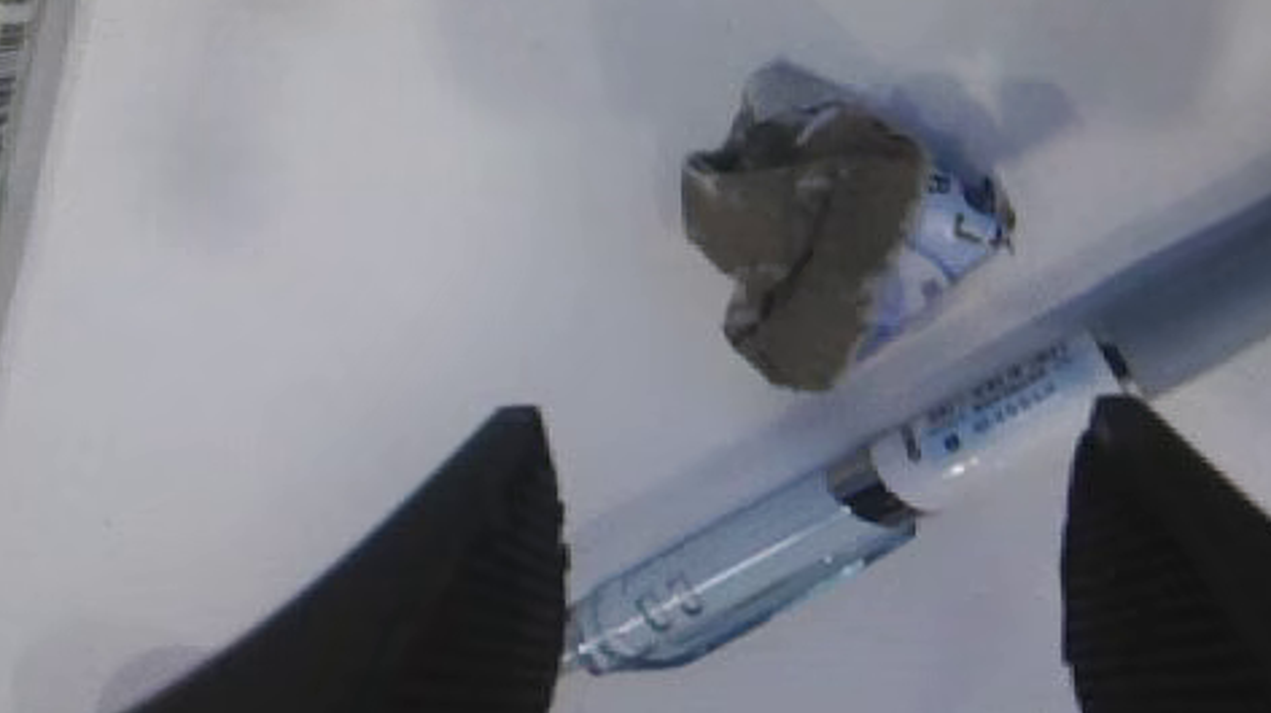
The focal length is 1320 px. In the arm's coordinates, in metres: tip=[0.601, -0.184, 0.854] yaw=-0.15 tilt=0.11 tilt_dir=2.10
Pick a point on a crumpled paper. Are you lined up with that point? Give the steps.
Crumpled paper: pixel (819, 238)
Spot straight below the gripper: (821, 280)
Gap right in the picture ~ 0.000 m
Gap up in the picture ~ 0.005 m
Picture right, in the arm's axes = (cos(yaw), sin(yaw)) = (cos(-0.15), sin(-0.15)) = (0.989, -0.149)
Picture up, in the arm's axes = (-sin(yaw), cos(yaw)) = (0.149, 0.989)
Move = gap right * picture right + gap up * picture up = 0.000 * (0.989, -0.149) + 0.005 * (0.149, 0.989) = (0.001, 0.005) m
Goal = tip + move = (0.601, -0.184) + (0.001, 0.005) = (0.602, -0.179) m
Distance to move = sqrt(0.001**2 + 0.005**2) = 0.005 m
Lined up (within 0.02 m)? 0.005 < 0.02, so yes
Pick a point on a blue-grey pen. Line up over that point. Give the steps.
Blue-grey pen: pixel (1032, 394)
Spot straight below the gripper: (821, 280)
Gap right in the picture ~ 0.027 m
Gap up in the picture ~ -0.021 m
Picture right, in the arm's axes = (cos(yaw), sin(yaw)) = (cos(-0.15), sin(-0.15)) = (0.989, -0.149)
Picture up, in the arm's axes = (-sin(yaw), cos(yaw)) = (0.149, 0.989)
Move = gap right * picture right + gap up * picture up = 0.027 * (0.989, -0.149) + (-0.021) * (0.149, 0.989) = (0.024, -0.025) m
Goal = tip + move = (0.601, -0.184) + (0.024, -0.025) = (0.625, -0.209) m
Distance to move = sqrt(0.024**2 + (-0.025)**2) = 0.035 m
Lined up to begin with (within 0.02 m)? 0.035 >= 0.02, so no
